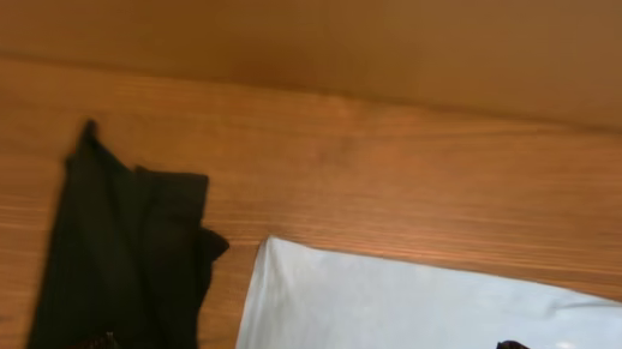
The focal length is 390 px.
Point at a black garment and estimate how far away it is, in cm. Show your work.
Location: (133, 251)
Endpoints: (47, 264), (202, 298)
Span in pixels = √((202 - 47)² + (298 - 264)²) = 159 px
Real span ≈ 14.1 cm
Depth = focal length · real span / span in pixels = 390 · 14.1 / 159 = 34.6 cm
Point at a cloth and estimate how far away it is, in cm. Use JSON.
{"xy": [371, 331], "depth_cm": 35.4}
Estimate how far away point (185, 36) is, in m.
0.345
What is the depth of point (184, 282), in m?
0.348
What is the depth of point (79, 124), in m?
0.386
